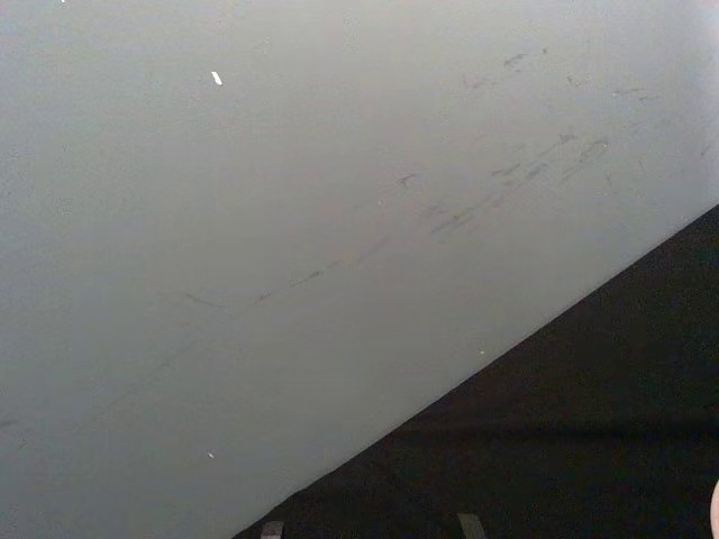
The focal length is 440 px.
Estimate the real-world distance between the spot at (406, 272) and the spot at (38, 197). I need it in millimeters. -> 296 millimeters.
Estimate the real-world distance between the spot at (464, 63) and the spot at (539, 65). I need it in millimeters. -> 85 millimeters.
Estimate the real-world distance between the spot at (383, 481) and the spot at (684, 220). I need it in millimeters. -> 360 millimeters.
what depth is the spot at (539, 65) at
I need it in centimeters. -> 42.4 centimeters.
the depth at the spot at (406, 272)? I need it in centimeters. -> 42.1 centimeters.
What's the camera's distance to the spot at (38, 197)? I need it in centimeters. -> 30.4 centimeters.
